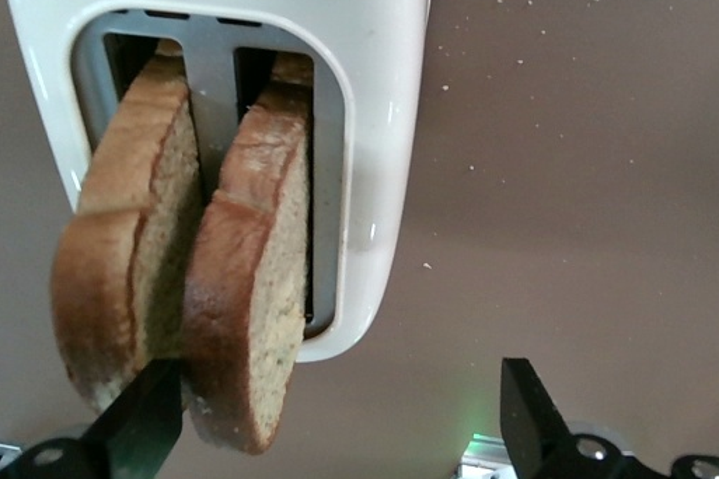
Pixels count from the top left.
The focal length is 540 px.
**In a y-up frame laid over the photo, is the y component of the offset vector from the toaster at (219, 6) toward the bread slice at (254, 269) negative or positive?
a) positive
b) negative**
b)

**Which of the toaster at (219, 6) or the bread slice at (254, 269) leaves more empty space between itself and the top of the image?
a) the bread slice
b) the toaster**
a)

